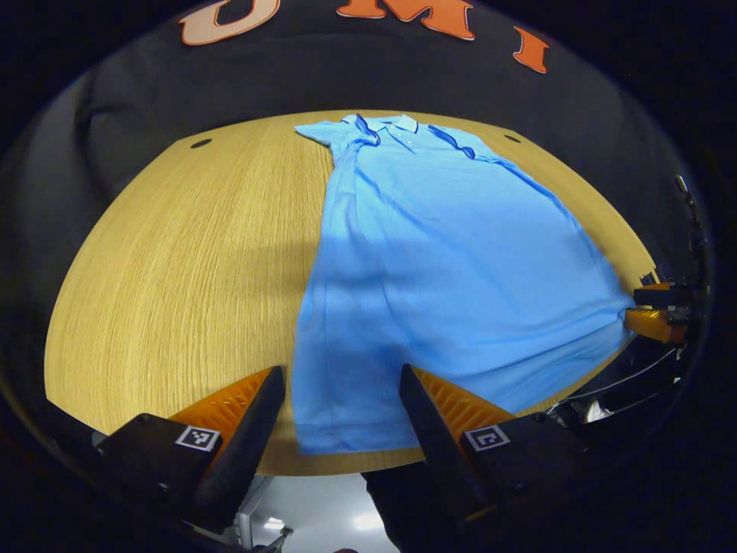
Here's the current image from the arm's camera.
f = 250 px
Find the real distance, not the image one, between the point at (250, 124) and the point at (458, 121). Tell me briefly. About 599 millimeters.
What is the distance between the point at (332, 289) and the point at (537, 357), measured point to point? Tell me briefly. That's roughly 182 millimeters.
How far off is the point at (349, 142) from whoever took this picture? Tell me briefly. Close to 337 millimeters.
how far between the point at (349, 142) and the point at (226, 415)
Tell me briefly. They're about 408 millimeters apart.
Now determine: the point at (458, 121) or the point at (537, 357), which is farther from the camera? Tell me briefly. The point at (458, 121) is deeper.
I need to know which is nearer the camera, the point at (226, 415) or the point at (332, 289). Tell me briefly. It's the point at (226, 415).
